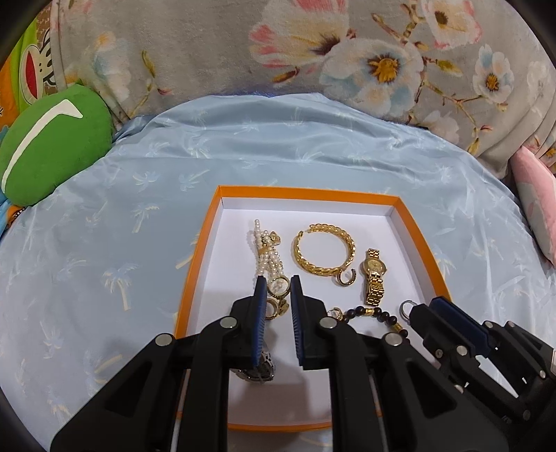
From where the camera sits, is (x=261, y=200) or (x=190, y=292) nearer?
(x=190, y=292)

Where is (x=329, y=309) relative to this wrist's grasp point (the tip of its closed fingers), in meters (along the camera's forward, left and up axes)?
(0.027, -0.042, -0.032)

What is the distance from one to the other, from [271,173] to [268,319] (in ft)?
0.662

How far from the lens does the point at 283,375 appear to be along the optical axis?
0.393 feet

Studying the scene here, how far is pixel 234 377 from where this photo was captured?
11.6 centimetres

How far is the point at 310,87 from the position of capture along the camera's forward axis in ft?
1.187

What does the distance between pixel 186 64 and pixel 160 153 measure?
0.198 meters

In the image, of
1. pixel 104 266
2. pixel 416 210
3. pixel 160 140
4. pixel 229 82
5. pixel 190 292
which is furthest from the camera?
pixel 229 82

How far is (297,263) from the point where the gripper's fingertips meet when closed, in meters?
0.060

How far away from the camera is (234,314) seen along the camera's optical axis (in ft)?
0.285

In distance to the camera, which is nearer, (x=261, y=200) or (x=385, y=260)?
(x=385, y=260)

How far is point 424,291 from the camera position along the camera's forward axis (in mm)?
162

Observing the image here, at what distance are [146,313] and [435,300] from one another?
8.61 inches

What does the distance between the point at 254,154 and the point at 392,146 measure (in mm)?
240

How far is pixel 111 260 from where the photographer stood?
171 millimetres

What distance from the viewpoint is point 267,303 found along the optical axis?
15.9 centimetres

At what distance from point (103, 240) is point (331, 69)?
46.2 cm

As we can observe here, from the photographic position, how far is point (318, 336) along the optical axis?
0.073 meters

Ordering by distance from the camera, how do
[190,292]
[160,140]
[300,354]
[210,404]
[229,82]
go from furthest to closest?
[229,82] > [160,140] > [190,292] > [300,354] > [210,404]

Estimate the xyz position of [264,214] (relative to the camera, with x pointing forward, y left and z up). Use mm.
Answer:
(229, 14, 13)

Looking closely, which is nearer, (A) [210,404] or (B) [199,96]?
(A) [210,404]

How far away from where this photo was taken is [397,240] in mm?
212

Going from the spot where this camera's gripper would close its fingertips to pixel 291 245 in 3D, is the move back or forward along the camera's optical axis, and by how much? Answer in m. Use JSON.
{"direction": "forward", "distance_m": 0.071}

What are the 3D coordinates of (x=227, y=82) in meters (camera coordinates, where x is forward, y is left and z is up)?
(0.353, 0.102, 0.290)

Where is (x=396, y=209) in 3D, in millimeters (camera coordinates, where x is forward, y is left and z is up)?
(225, -140, 20)

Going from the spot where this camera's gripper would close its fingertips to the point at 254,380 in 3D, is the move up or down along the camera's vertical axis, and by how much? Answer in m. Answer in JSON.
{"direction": "down", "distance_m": 0.067}

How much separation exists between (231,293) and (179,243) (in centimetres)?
7.8
